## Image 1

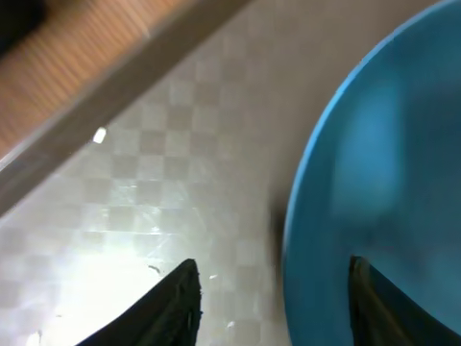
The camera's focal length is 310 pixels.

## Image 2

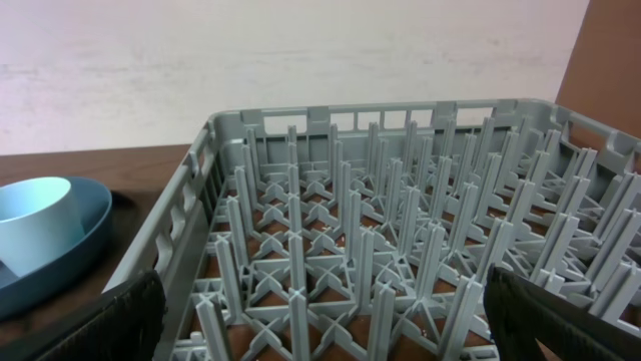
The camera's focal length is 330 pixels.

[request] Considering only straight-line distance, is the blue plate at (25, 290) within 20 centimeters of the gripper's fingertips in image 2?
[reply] No.
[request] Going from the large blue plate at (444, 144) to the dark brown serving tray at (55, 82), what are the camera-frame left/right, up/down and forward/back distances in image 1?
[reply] 18.9 centimeters to the left, then 3.2 centimeters up, then 0.7 centimeters forward.
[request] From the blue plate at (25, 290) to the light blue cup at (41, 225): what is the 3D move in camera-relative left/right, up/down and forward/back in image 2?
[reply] 0.9 centimeters to the right, then 5.4 centimeters up, then 0.5 centimeters forward.
